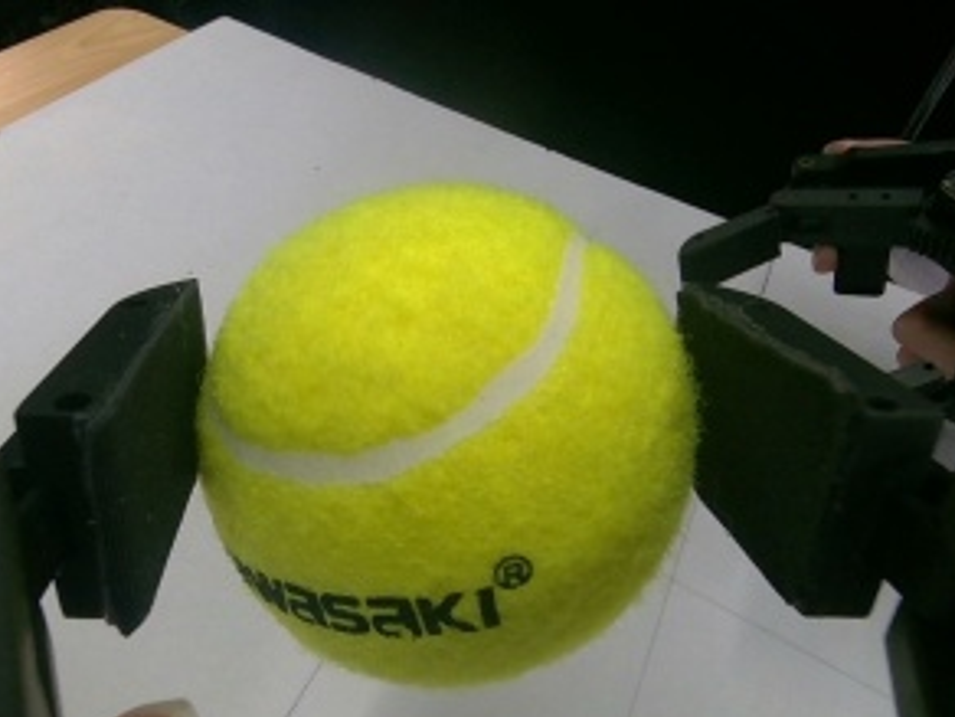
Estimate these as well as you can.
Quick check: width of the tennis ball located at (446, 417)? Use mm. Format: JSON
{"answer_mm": 55}
